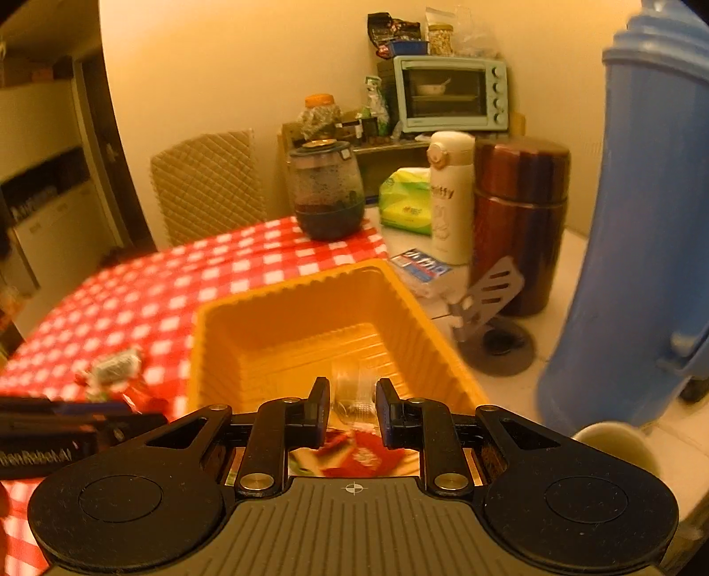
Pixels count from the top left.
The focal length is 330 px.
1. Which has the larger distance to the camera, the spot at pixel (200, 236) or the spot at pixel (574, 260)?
The spot at pixel (200, 236).
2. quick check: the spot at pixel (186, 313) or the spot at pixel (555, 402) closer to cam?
The spot at pixel (555, 402).
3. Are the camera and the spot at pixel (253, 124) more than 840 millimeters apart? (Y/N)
Y.
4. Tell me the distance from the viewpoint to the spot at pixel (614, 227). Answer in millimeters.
About 146 millimeters.
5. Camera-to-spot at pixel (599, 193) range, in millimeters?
About 162 millimeters.
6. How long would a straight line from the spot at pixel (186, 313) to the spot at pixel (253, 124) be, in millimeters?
About 1060 millimeters.
